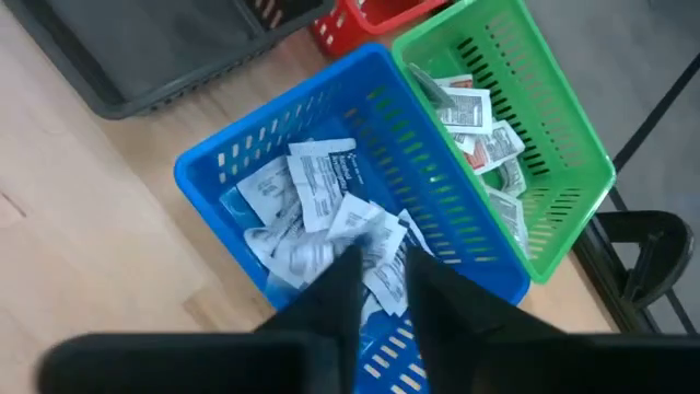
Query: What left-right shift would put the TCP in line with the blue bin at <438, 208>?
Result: 3.9 cm to the right
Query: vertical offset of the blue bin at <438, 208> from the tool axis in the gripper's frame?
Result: 2.2 cm down
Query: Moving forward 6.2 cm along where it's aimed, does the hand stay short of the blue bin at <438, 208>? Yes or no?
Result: Yes
